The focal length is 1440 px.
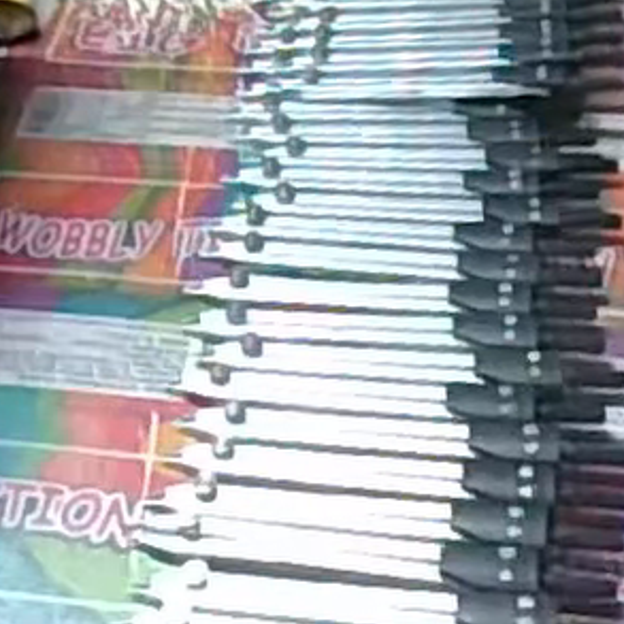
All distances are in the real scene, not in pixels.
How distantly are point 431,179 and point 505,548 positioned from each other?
0.144m

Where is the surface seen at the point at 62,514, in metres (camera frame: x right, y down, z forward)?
(-0.064, 0.052, 0.370)

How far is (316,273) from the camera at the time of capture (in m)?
0.427

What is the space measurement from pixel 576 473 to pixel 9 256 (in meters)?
0.183

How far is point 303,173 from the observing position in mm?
461

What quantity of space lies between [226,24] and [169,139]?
72mm

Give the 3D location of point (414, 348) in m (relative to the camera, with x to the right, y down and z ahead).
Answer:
(0.028, 0.010, 0.402)

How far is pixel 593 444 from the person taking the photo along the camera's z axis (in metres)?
0.380

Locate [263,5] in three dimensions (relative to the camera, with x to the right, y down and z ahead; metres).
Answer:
(-0.018, -0.116, 0.536)

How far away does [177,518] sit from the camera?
363mm

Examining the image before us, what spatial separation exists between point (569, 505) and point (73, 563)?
0.124 metres

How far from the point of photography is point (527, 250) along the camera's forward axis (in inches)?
16.85

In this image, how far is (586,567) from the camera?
0.352 m

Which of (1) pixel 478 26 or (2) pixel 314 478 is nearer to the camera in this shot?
(2) pixel 314 478

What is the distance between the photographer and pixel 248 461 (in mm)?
376

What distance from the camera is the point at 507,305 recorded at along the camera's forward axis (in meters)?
0.409

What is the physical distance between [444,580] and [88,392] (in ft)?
0.373

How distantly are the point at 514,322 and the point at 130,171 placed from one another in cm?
14.2

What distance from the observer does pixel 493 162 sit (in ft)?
1.504

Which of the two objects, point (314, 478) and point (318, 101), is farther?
point (318, 101)
